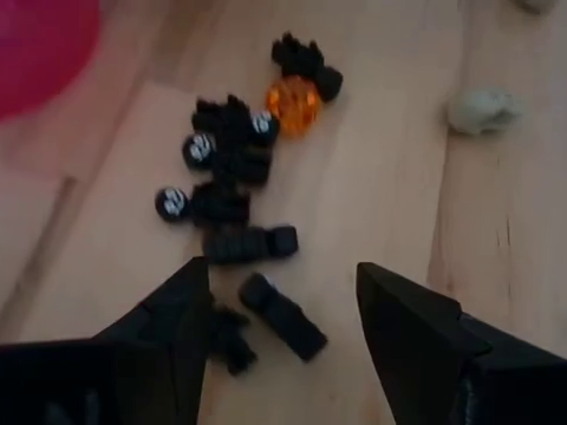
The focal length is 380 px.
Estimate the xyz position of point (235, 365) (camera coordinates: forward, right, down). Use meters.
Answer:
(0.124, -0.016, 0.050)

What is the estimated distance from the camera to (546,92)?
185mm

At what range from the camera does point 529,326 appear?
0.481 ft

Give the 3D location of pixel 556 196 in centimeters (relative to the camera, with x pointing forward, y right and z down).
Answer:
(16.7, 11.7, -0.7)

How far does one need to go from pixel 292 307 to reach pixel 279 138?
0.070m

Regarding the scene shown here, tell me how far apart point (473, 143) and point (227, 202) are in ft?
0.368

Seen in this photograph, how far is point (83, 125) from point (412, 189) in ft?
0.446

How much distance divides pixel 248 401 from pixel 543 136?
6.69 inches

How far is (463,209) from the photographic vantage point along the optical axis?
0.522 feet

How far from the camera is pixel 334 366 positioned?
0.133 m

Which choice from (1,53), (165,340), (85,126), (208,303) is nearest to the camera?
(165,340)

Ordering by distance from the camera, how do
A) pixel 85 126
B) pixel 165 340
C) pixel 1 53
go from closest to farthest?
pixel 165 340
pixel 1 53
pixel 85 126

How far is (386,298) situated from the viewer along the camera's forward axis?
87 mm

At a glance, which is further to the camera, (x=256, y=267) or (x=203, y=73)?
(x=203, y=73)

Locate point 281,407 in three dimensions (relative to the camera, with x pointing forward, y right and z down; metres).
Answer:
(0.127, -0.001, 0.065)

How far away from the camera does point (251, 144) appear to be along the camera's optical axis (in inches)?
5.73

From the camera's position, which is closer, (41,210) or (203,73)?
(41,210)

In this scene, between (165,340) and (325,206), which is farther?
(325,206)

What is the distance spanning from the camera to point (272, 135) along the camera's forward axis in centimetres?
15.1

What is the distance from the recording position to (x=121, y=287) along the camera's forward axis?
0.132 metres

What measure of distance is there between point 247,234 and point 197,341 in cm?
5.3

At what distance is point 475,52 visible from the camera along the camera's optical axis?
0.188 meters

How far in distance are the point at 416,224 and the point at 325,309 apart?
51mm
